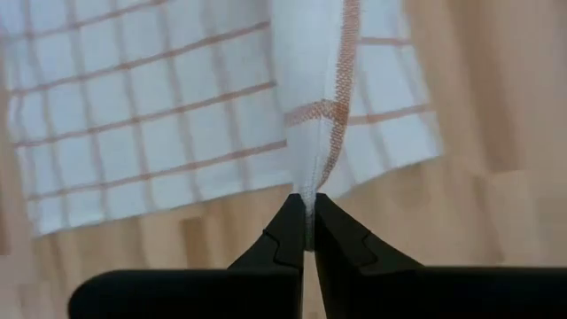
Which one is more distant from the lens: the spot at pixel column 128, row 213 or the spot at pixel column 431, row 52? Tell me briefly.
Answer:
The spot at pixel column 128, row 213.
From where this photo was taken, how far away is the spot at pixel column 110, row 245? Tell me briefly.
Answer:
About 13.0 inches from the camera.
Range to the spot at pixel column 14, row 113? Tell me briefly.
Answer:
Somewhere near 13.7 inches.
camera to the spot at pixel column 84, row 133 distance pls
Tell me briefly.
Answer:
Estimated at 13.2 inches.
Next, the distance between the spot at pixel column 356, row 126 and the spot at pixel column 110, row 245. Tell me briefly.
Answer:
Looks like 12.1 inches.
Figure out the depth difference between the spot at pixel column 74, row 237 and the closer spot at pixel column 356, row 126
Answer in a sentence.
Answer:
The gap is 1.8 inches.
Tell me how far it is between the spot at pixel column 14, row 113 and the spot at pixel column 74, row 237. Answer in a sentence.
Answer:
The distance is about 6.7 inches.
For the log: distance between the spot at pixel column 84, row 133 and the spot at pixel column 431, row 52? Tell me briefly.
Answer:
About 15.5 inches apart.
